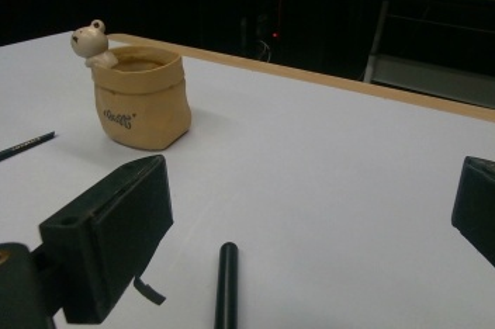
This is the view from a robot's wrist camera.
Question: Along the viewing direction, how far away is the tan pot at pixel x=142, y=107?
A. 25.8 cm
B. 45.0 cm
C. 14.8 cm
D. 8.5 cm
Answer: A.

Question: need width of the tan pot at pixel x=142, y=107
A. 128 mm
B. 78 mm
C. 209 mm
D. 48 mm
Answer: B.

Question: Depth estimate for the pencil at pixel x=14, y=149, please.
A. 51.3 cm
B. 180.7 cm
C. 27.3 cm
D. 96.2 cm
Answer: C.

